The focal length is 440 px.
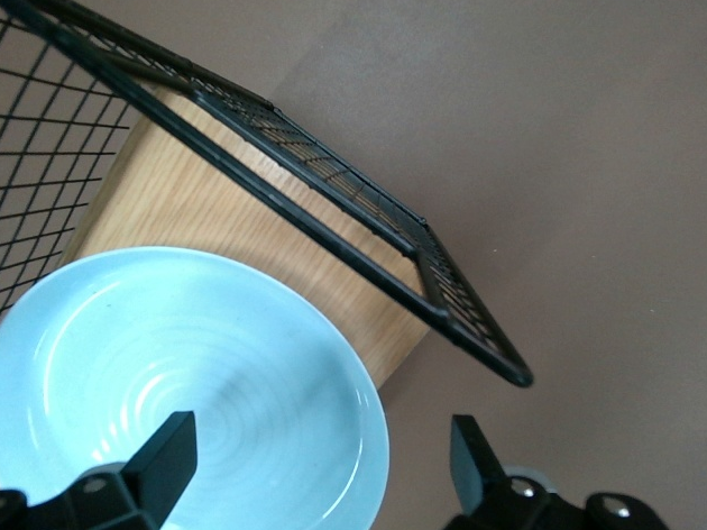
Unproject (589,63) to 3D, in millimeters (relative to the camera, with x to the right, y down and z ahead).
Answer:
(169, -144, 308)

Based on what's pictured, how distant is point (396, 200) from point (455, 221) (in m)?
0.05

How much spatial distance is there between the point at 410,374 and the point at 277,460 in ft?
0.62

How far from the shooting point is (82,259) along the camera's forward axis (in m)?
0.18

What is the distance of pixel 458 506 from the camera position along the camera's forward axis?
1.322 feet

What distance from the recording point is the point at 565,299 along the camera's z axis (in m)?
0.35

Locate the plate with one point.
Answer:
[196,367]

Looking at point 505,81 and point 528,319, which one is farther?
point 528,319

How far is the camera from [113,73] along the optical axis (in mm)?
91

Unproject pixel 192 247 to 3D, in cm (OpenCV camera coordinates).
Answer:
(-7.1, -0.8, 19.2)

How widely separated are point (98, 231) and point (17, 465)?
0.382 feet

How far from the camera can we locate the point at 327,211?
0.18 meters

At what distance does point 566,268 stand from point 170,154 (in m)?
0.30

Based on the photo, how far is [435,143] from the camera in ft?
1.08

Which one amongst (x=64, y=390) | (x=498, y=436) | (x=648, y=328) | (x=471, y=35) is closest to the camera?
(x=64, y=390)

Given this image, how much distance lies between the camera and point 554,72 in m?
0.31

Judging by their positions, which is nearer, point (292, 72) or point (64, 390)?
point (64, 390)

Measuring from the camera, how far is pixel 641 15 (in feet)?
0.98
